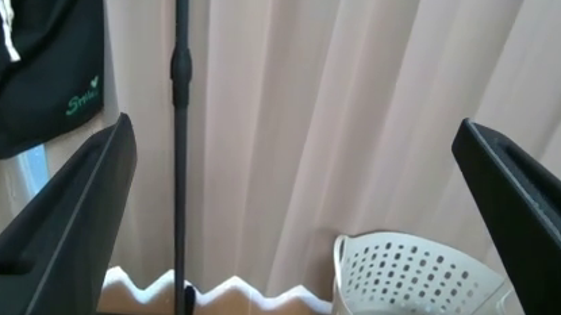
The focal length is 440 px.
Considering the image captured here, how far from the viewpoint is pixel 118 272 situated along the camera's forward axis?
1.280 meters

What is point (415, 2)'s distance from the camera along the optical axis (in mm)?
792

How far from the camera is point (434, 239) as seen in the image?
3.908 ft

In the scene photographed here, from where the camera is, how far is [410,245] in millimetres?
1188

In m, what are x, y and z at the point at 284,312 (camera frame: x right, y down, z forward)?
(0.008, 0.462, 1.293)

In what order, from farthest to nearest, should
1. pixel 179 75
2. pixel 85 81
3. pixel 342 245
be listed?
pixel 342 245
pixel 85 81
pixel 179 75

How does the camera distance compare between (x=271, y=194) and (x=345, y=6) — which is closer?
(x=345, y=6)

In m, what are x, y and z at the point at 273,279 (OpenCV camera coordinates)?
(-0.024, 0.349, 1.251)

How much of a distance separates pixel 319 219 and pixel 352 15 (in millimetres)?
545

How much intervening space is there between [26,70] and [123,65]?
18.9 cm

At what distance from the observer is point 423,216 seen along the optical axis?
1142mm

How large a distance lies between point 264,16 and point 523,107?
576 mm

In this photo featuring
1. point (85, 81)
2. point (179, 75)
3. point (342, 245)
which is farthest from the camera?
point (342, 245)

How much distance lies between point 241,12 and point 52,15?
32.1 centimetres

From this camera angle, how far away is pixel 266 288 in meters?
1.281

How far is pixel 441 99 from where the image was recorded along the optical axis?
91.8cm

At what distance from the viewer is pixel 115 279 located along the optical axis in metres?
1.274

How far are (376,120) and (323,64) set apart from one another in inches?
7.25

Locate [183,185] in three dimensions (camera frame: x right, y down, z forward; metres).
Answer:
(-0.176, 0.050, 0.770)

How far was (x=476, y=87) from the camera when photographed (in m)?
0.900

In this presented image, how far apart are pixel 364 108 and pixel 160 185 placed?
20.84 inches

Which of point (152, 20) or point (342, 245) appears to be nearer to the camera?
point (152, 20)

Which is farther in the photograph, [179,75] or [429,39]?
[429,39]
